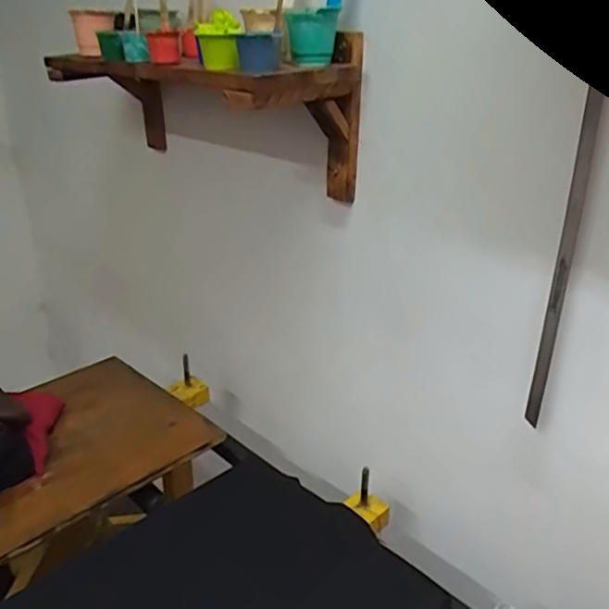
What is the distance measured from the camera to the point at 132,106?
1410mm

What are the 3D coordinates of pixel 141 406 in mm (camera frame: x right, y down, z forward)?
(-333, 208, 1239)

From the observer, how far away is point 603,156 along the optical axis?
67.4 cm

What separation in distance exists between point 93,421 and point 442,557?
2.296 ft

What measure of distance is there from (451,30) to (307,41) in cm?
30.5

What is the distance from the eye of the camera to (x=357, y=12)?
884mm

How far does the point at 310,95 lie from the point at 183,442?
2.052ft

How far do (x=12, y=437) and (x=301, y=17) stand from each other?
780mm

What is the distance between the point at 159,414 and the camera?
1.212 m

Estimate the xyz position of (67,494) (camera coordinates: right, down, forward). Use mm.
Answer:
(-390, 312, 999)

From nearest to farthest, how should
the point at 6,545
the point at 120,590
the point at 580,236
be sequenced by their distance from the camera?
the point at 580,236, the point at 120,590, the point at 6,545

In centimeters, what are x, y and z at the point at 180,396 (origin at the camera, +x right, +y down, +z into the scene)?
(-26.7, 19.8, 130.5)

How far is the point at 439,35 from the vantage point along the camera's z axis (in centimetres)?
99.5

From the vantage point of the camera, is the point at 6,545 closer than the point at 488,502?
Yes

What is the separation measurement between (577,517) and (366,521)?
32.6 cm

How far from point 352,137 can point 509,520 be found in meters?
0.693

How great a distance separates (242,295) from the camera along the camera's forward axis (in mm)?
1461

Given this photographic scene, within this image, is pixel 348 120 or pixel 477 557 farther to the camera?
pixel 477 557

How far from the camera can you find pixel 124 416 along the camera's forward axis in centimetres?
120.4

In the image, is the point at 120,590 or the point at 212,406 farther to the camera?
the point at 212,406

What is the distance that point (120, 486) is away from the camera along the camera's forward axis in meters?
1.010

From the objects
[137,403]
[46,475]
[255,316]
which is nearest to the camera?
[46,475]

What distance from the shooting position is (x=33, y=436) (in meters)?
1.011
